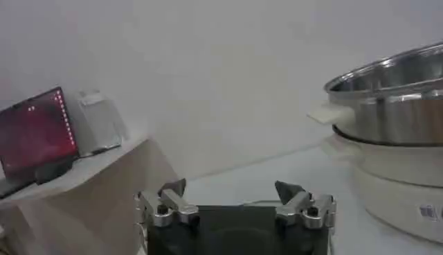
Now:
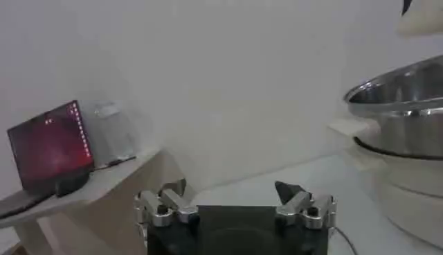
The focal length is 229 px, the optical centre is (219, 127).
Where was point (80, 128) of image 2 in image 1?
[64, 116]
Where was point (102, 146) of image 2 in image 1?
[87, 135]
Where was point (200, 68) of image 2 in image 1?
[187, 57]
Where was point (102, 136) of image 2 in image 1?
[87, 125]
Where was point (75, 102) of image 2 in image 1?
[59, 90]
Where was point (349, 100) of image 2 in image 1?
[330, 90]
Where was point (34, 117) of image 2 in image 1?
[16, 104]
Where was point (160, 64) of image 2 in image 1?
[146, 51]
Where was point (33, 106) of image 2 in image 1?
[14, 92]
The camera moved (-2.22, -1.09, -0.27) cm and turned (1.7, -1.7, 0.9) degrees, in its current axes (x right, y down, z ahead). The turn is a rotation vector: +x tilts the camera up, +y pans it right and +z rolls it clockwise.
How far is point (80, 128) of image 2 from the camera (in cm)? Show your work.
Match in image 1: (64, 116)
Lens distortion: small
With the camera's turn undone = (64, 116) rotated by (-1.7, 1.7, -0.9) degrees = (74, 125)
Shift in x = 74 - 80 = -6 px, too small to triangulate
Depth: about 82.5 cm
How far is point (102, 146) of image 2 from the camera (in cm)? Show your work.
Match in image 1: (87, 135)
Lens distortion: small
With the camera's turn undone = (87, 135) rotated by (-1.7, 1.7, -0.9) degrees = (96, 144)
Shift in x = 96 - 102 = -6 px, too small to triangulate
Depth: about 86.7 cm
